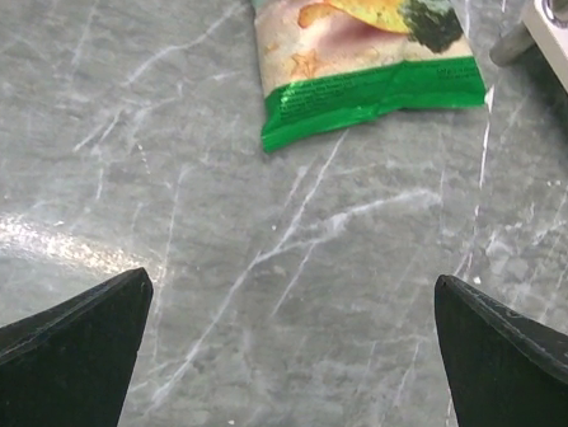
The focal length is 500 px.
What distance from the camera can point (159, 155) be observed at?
13.04 inches

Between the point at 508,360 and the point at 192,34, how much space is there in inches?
12.90

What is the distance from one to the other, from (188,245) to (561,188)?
32.3 cm

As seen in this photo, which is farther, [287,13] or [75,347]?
[287,13]

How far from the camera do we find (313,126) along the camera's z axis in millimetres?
344

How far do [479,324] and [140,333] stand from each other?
93 millimetres

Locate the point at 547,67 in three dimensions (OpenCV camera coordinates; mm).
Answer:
(247, -137, 454)

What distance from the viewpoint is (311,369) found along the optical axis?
324mm

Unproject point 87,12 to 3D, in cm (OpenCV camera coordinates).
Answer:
(-13.2, -13.5, 34.1)

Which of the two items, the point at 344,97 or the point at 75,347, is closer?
the point at 75,347

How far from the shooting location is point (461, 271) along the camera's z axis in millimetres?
374

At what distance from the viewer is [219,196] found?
0.335 metres

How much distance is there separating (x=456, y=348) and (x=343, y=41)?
0.793 feet

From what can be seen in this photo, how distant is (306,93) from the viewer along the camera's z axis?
32.2cm

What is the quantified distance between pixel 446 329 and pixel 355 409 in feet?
0.712

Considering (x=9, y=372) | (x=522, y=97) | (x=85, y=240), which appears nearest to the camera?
(x=9, y=372)

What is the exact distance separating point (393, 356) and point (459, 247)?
0.102m

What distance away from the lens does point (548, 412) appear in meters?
0.076

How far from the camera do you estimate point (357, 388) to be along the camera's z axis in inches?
12.95

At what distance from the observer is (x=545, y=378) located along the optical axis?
0.076m

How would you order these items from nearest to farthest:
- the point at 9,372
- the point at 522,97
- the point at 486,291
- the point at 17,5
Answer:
the point at 9,372 → the point at 17,5 → the point at 486,291 → the point at 522,97

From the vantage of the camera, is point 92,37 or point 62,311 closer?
point 62,311

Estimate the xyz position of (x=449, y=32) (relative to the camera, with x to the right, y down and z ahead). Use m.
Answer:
(0.115, -0.126, 0.342)
